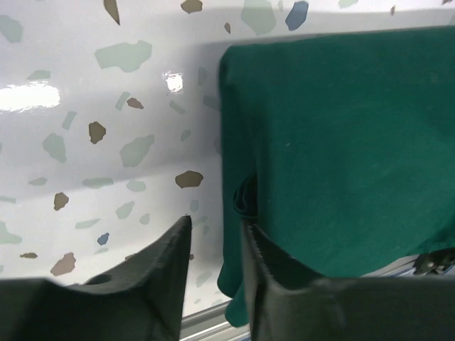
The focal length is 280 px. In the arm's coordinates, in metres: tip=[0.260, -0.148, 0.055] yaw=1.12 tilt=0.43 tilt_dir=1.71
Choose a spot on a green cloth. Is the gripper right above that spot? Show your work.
Green cloth: at (338, 122)
Spot straight below the gripper: (193, 172)
Gap right in the image ≈ 0.066 m
Gap up in the image ≈ 0.047 m
Image right, in the arm's axes = (cos(yaw), sin(yaw)) = (cos(1.12), sin(1.12)) = (0.436, 0.900)
Image up, in the arm's axes = (-sin(yaw), cos(yaw)) = (-0.900, 0.436)
Move = gap right × image right + gap up × image up = 0.066 × (0.436, 0.900) + 0.047 × (-0.900, 0.436) = (-0.014, 0.080) m
Goal = tip + move = (0.260, -0.148) + (-0.014, 0.080) = (0.246, -0.068) m
Length of the move = √((-0.014)² + 0.080²) = 0.081 m
Lined up (within 0.02 m)? 0.081 ≥ 0.02, so no
